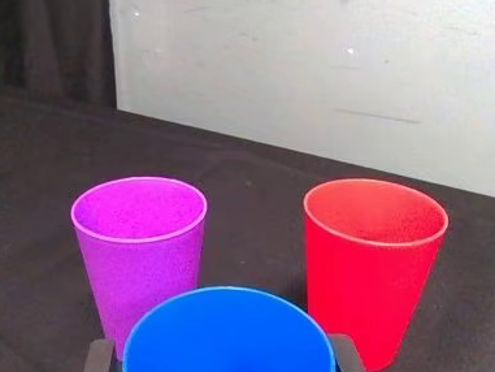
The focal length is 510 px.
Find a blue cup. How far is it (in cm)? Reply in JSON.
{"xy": [230, 370], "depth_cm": 18.5}
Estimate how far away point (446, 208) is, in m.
0.405
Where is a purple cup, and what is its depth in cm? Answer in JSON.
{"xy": [138, 226], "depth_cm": 27.8}
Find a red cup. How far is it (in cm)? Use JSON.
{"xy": [404, 224], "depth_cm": 25.7}
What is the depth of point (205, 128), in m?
0.941
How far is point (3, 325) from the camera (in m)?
0.290
